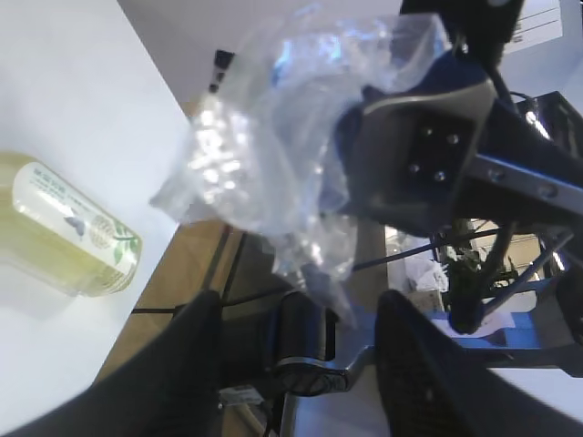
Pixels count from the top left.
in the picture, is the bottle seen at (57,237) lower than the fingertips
No.

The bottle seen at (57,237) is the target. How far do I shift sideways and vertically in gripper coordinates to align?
Move the gripper 17.9 cm left and 7.2 cm down.

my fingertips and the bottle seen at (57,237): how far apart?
I'd put it at 28.1 cm.

